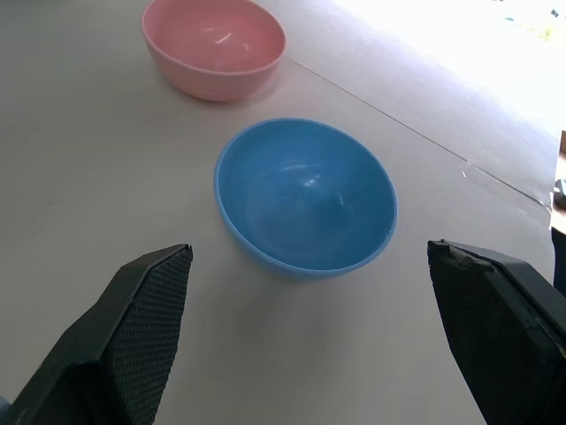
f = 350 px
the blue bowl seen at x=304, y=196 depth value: 0.290m.
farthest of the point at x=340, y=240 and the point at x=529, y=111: The point at x=529, y=111.
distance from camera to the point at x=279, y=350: 0.227m.
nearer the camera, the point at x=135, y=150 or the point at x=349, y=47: The point at x=135, y=150.
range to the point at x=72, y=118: 0.291m.
